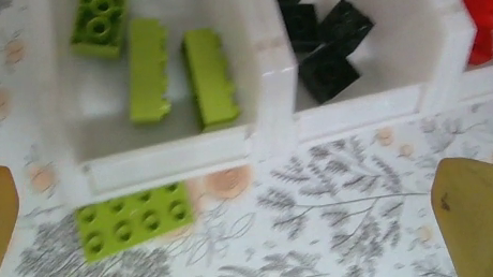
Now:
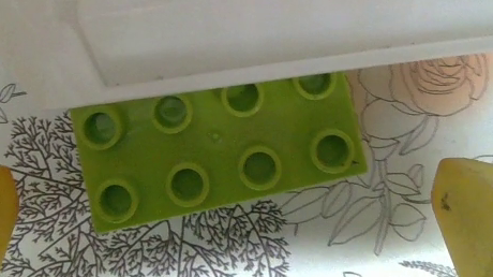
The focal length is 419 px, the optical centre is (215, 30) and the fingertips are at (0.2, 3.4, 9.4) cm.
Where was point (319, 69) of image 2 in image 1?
[170, 181]
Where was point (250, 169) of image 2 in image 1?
[148, 225]
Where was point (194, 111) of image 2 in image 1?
[125, 203]
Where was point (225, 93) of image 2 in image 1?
[137, 195]
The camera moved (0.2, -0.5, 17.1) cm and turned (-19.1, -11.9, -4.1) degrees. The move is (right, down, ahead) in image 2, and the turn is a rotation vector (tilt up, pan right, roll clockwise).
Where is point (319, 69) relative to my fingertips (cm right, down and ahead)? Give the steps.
Same point in image 1: (170, 181)
Lens distortion: small
Corrected for the turn = (170, 181) rotated by (19.1, 11.9, 4.1) degrees = (253, 34)
Disparity in x = 253 - 319 = -66 px
Pixels from centre = 253 - 215 = 38 px
Depth = (focal length * move right - pixels from centre * move ahead) / disparity = (419 * 0.2 - 38 * 17.1) / (-66) = (83.8 - 649.8) / (-66) = -566 / (-66) = 8.6 cm
Right of the camera = (x - centre x) * depth / focal length = (319 - 215) * 8.6 / 419 = 2.1 cm
Down from the camera = (y - centre y) * depth / focal length = (69 - 30) * 8.6 / 419 = 0.8 cm
Offset = (right, down, depth) - fingertips = (2.1, 0.8, 8.6) - (0.2, 3.4, 9.4) = (1.9, -2.6, -0.8) cm
Is that point where the fingertips would close? no
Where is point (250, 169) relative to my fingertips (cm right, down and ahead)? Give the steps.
Same point in image 1: (148, 225)
Lens distortion: small
Corrected for the turn = (148, 225) rotated by (19.1, 11.9, 4.1) degrees = (231, 70)
Disparity in y = 70 - 169 = -99 px
Pixels from centre = 70 - 30 = 40 px
Depth = (focal length * move down - pixels from centre * move ahead) / disparity = (419 * (-0.5) - 40 * 17.1) / (-99) = (-209.5 - 684) / (-99) = -893.5 / (-99) = 9.0 cm
Right of the camera = (x - centre x) * depth / focal length = (250 - 215) * 9.0 / 419 = 0.8 cm
Down from the camera = (y - centre y) * depth / focal length = (169 - 30) * 9.0 / 419 = 3.0 cm
Offset = (right, down, depth) - fingertips = (0.8, 3.0, 9.0) - (0.2, 3.4, 9.4) = (0.6, -0.4, -0.4) cm
Is that point where the fingertips would close? yes
